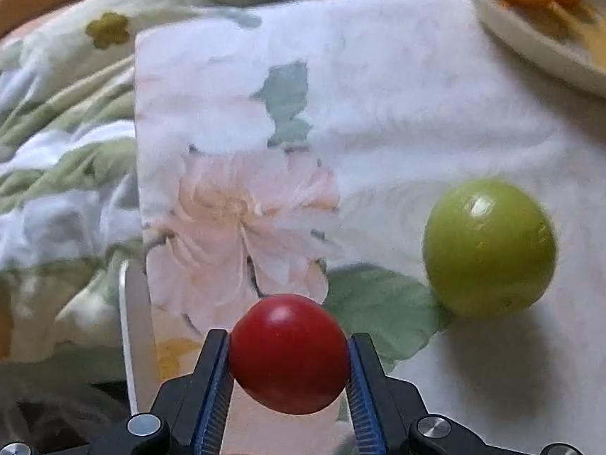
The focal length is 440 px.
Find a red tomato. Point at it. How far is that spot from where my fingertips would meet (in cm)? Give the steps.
Where the fingertips would meet: at (290, 348), depth ≈ 13.1 cm
Red tomato: at (287, 344), depth ≈ 10.5 cm
Forward = object depth − fingertip depth = 10.5 − 13.1 = -2.6 cm
Right of the fingertips ≈ -0.1 cm
Down from the fingertips ≈ -0.8 cm
Total distance = √(forward² + right² + down²) = √((-2.6)² + (-0.1)² + (-0.8)²) = 2.7 cm
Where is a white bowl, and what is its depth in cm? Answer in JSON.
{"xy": [539, 49], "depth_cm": 22.7}
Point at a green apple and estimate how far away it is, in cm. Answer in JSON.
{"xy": [488, 238], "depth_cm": 13.8}
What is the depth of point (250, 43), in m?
0.26
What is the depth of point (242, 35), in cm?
27.0
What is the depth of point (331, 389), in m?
0.11
